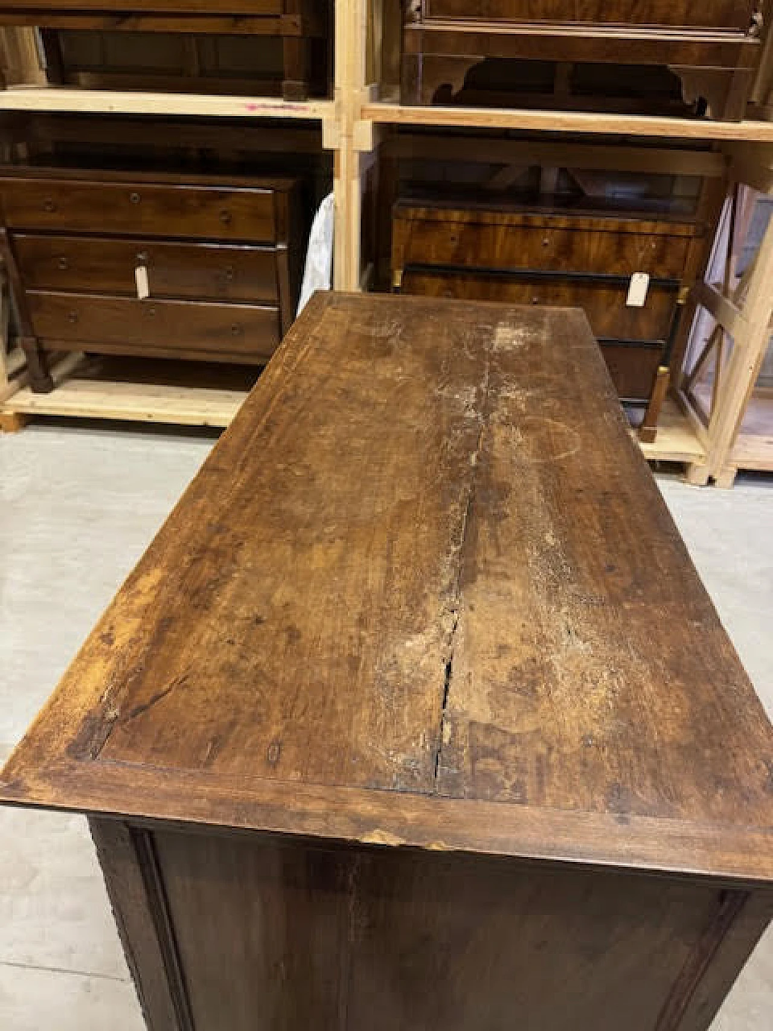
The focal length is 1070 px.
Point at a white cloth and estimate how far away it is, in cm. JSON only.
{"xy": [319, 253], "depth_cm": 387.4}
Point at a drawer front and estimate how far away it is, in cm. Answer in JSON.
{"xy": [539, 249], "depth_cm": 383.9}
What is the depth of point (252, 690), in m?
1.98
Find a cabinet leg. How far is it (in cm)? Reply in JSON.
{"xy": [654, 406], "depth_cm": 406.1}
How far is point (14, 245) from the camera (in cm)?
403.0
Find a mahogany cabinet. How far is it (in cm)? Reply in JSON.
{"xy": [558, 272], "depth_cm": 386.0}
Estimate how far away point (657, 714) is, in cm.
196.6
